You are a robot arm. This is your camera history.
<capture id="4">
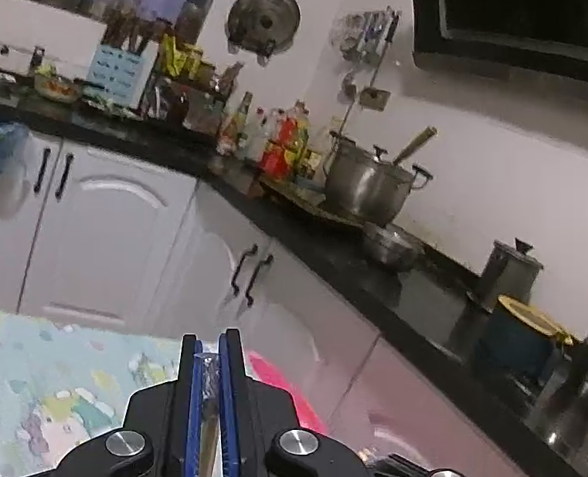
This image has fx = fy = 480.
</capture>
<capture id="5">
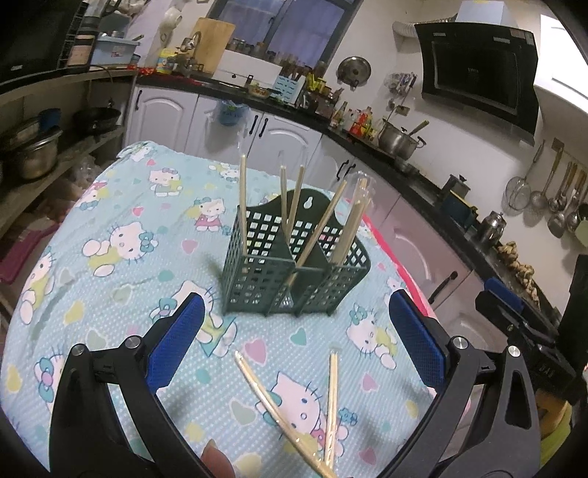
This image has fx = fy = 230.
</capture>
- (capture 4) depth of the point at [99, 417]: 446 mm
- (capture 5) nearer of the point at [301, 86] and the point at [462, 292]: the point at [462, 292]
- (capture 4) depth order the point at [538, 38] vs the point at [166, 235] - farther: the point at [166, 235]
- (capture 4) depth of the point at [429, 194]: 1417 mm
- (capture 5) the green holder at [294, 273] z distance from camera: 258 mm
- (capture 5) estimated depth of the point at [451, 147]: 1063 mm
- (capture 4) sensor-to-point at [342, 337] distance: 787 mm
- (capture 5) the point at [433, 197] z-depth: 873 mm
